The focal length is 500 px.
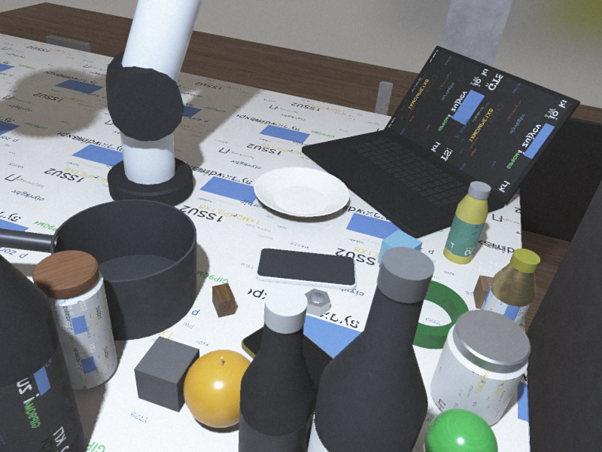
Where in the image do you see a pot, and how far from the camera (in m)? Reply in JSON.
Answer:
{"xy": [129, 255], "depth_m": 0.729}

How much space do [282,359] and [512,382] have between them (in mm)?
272

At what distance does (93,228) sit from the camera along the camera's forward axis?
67.5 centimetres

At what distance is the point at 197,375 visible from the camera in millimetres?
495

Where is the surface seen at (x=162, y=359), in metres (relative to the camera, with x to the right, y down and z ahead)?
(-0.144, 0.140, 0.526)

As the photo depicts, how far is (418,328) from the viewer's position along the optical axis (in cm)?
63.3

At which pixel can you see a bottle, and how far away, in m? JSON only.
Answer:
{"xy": [467, 224], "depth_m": 0.749}

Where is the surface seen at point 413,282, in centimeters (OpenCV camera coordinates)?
(6.1, 3.1, 27.4)

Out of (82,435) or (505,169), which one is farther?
(505,169)

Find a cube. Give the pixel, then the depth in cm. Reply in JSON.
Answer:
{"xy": [165, 373], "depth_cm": 51.2}

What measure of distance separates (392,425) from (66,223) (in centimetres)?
48.7

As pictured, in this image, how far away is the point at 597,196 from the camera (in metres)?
1.194

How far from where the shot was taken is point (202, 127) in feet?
3.666

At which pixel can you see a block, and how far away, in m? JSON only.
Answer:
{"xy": [223, 300], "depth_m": 0.636}

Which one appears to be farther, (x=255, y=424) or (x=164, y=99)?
(x=164, y=99)

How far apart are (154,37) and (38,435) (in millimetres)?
530

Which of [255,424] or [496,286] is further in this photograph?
[496,286]

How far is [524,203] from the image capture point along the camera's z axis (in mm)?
2570

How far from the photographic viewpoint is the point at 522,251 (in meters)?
0.588

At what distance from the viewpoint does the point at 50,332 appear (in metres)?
0.386

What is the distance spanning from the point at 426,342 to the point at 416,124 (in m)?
0.613
